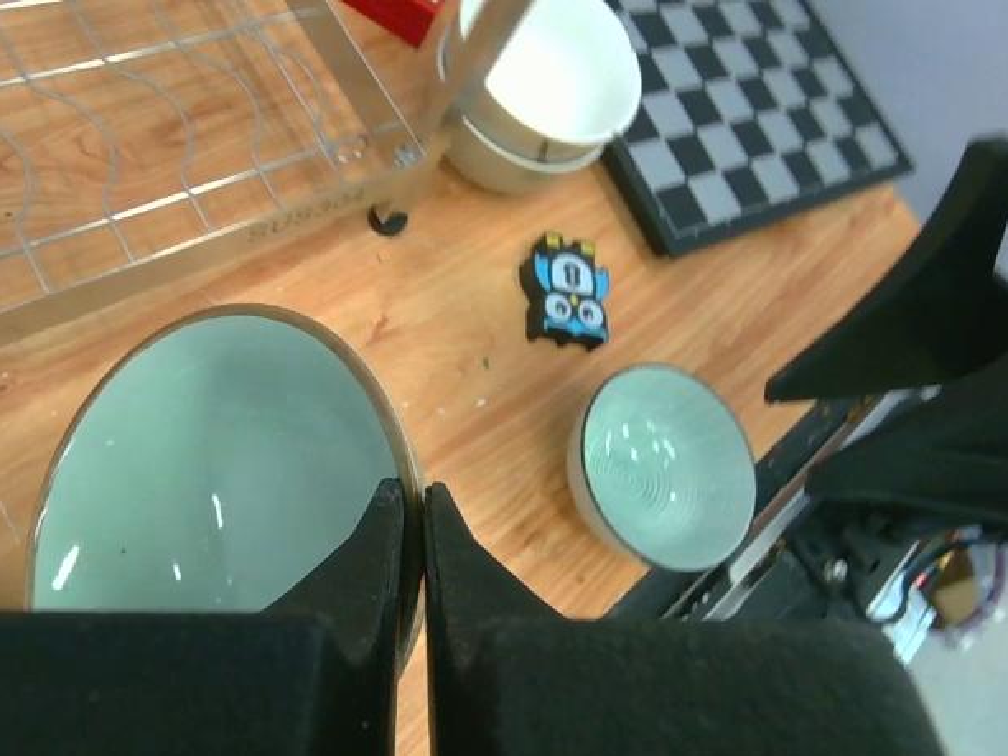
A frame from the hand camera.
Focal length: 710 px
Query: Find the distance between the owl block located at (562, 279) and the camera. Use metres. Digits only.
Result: 0.439
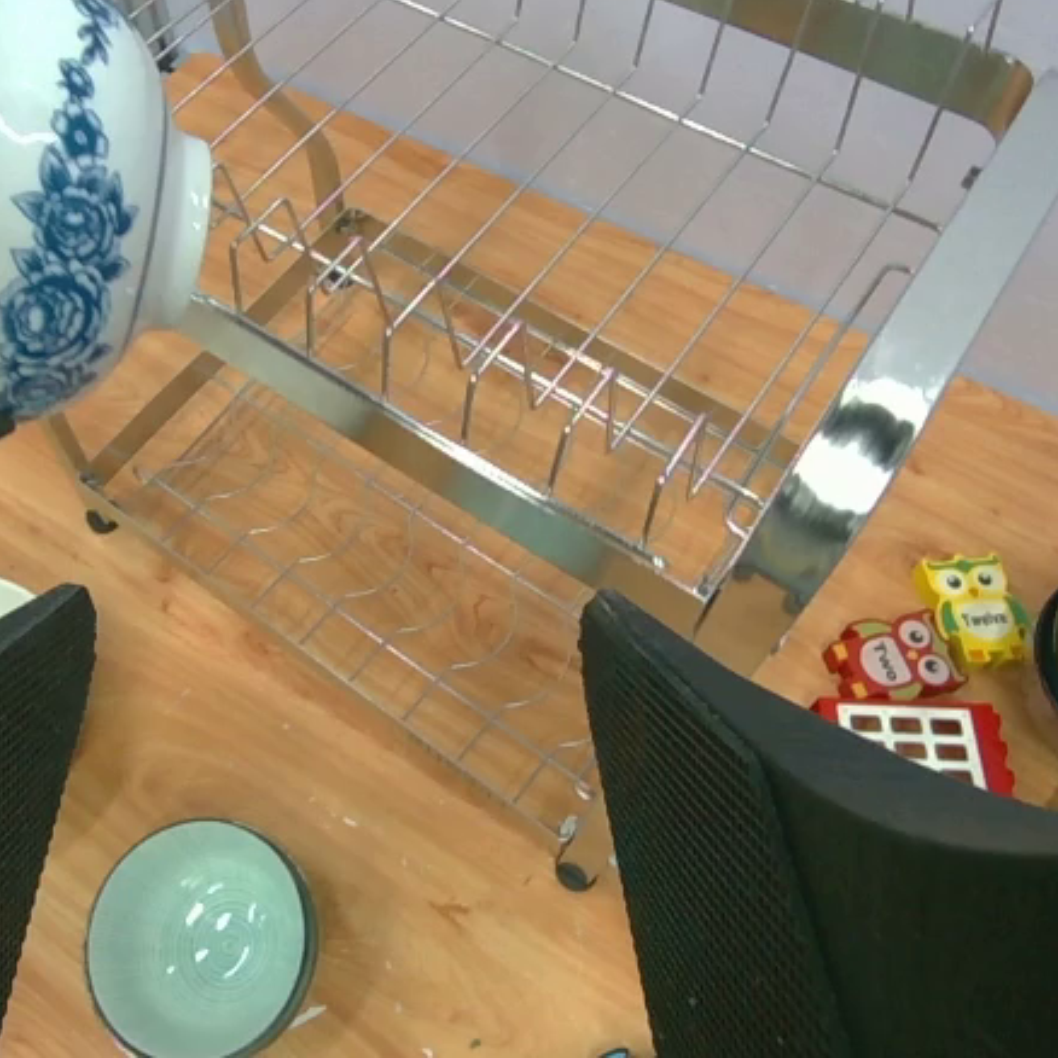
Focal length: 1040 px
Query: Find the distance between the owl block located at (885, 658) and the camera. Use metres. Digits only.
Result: 0.613
